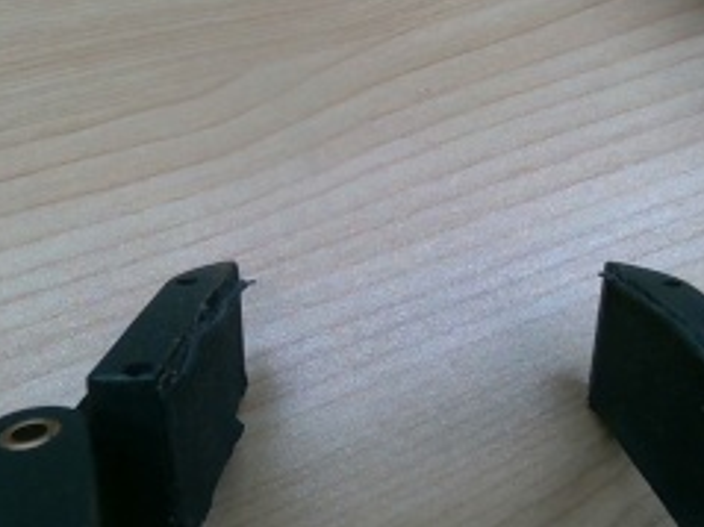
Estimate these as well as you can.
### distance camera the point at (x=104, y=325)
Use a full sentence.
The distance between the lens and the point at (x=104, y=325) is 11.5 centimetres.

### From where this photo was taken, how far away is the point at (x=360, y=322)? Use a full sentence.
The camera sees the point at (x=360, y=322) at a depth of 11.5 centimetres.

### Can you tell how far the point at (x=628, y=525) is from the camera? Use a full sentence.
The distance between the lens and the point at (x=628, y=525) is 9.7 centimetres.

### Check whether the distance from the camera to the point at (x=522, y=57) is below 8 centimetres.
No

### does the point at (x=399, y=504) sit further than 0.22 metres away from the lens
No

